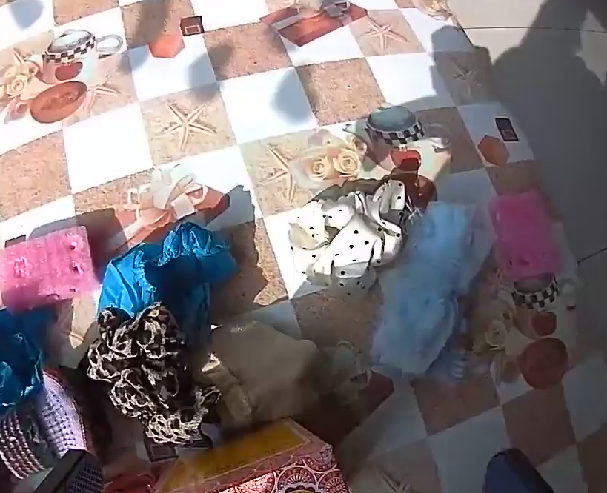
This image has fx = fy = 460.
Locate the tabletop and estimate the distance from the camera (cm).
x=184, y=61, 35.7 cm
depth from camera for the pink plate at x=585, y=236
I don't see the pink plate anywhere in the frame.
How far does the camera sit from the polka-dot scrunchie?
26.9 cm
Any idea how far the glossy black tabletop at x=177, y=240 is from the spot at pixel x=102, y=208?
The camera can't see the glossy black tabletop from here.
